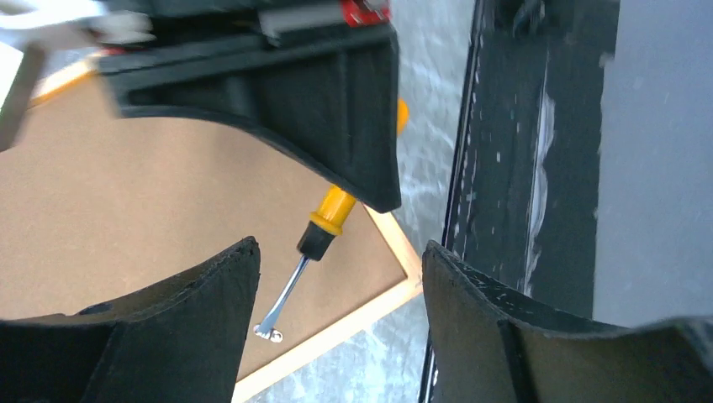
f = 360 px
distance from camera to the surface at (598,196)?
Approx. 30.5 cm.
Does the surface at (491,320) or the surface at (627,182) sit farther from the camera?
The surface at (627,182).
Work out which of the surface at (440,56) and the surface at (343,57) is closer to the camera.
The surface at (343,57).
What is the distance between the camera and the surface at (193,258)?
Approx. 29.9 cm.
